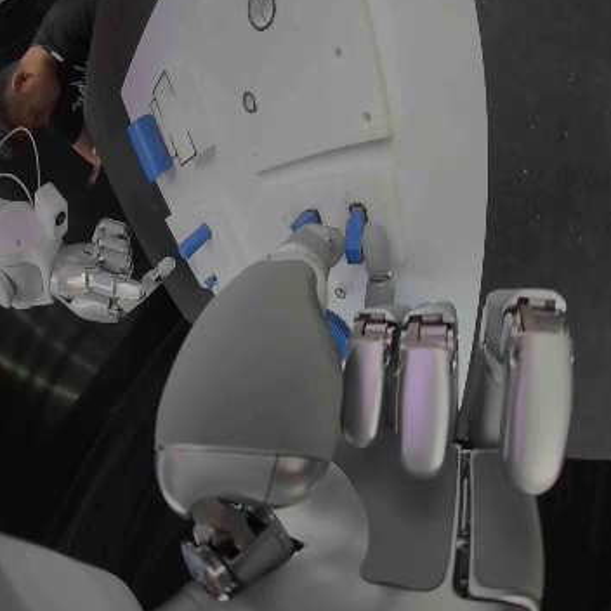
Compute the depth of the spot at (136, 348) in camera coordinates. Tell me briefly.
Along the camera's viewing axis, the spot at (136, 348) is 1.025 meters out.
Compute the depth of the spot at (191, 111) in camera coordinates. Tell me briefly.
Along the camera's viewing axis, the spot at (191, 111) is 0.161 meters out.
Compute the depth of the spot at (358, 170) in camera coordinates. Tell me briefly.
Along the camera's viewing axis, the spot at (358, 170) is 0.130 meters out.
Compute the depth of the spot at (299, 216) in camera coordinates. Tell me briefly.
Along the camera's viewing axis, the spot at (299, 216) is 0.164 meters out.
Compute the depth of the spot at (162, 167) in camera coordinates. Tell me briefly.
Along the camera's viewing axis, the spot at (162, 167) is 0.228 meters out.
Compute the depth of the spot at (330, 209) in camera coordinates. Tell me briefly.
Along the camera's viewing axis, the spot at (330, 209) is 0.150 meters out.
